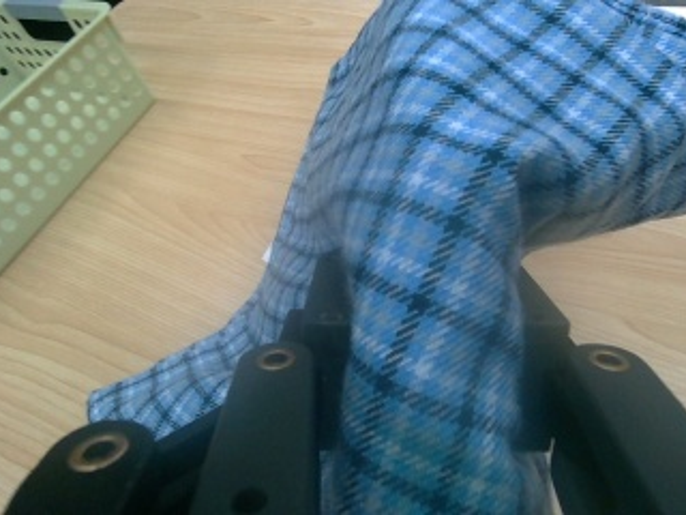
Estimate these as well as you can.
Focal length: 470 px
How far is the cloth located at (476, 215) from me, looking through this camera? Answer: Depth: 7.2 centimetres.
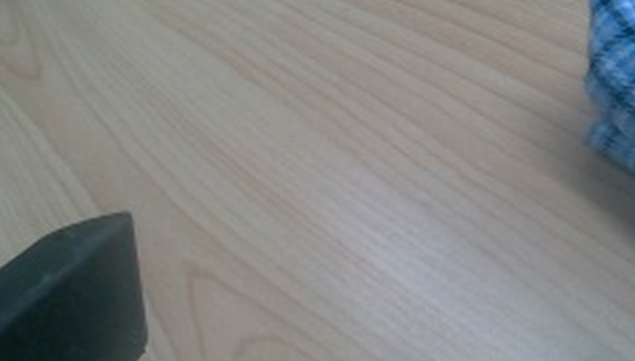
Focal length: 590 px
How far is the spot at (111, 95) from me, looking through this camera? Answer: Depth: 23.0 centimetres.
